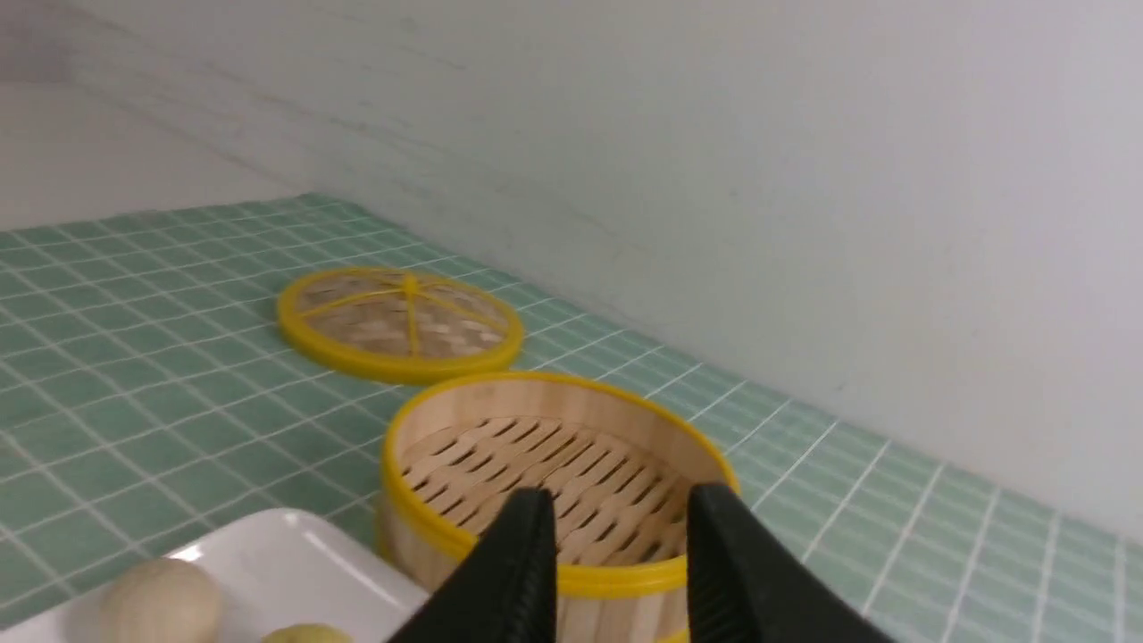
Question: If only the right half of the picture were blacked out, would the lid be mostly blacked out too?
A) yes
B) no
Answer: B

Question: To hold on to the lid for as long as possible while panning, which way should the camera go, right or left?
A) right
B) left
Answer: B

